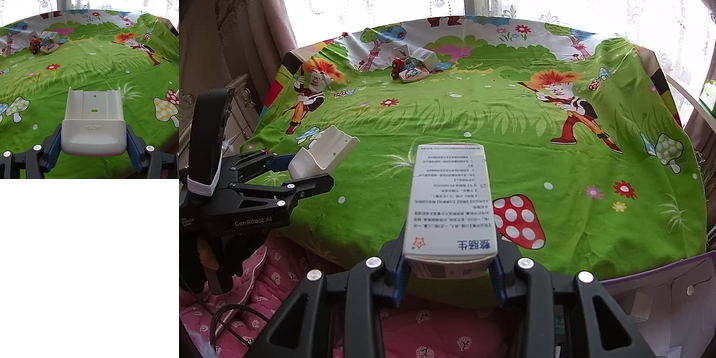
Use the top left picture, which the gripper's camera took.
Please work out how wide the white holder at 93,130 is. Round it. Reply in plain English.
Around 0.06 m across.
